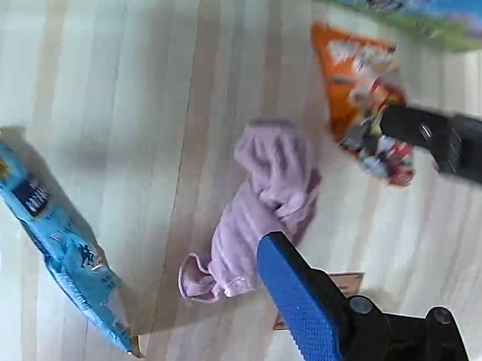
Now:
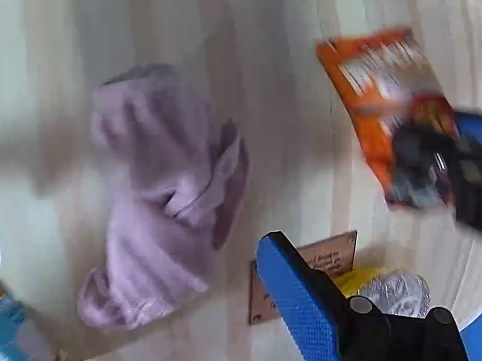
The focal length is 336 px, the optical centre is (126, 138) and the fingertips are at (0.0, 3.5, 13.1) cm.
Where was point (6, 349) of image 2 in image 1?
[98, 309]
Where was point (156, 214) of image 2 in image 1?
[268, 215]
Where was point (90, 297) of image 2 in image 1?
[187, 272]
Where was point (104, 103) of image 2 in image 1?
[255, 135]
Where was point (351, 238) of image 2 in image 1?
[359, 277]
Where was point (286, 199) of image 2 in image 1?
[326, 234]
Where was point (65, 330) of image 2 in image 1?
[142, 302]
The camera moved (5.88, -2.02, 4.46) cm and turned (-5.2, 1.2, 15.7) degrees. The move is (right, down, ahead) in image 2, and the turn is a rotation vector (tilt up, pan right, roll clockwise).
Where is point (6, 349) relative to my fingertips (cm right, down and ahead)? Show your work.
Same point in image 1: (98, 309)
Lens distortion: too large to triangulate
Depth by eye ~ 12.8 cm
Right of the camera ~ -5.6 cm
Down from the camera ~ 9.9 cm
Offset = (right, down, depth) - fingertips = (-5.6, 9.9, 12.8) - (0.0, 3.5, 13.1) = (-5.6, 6.4, -0.3) cm
Between the fingers? no
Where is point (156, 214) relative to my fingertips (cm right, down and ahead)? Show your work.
Same point in image 1: (268, 215)
Lens distortion: too large to triangulate
Depth by eye ~ 12.3 cm
Right of the camera = (x - centre x) * depth / focal length = (156 - 126) * 12.3 / 336 = 1.1 cm
Down from the camera = (y - centre y) * depth / focal length = (214 - 138) * 12.3 / 336 = 2.8 cm
Offset = (right, down, depth) - fingertips = (1.1, 2.8, 12.3) - (0.0, 3.5, 13.1) = (1.1, -0.7, -0.8) cm
Between the fingers? yes
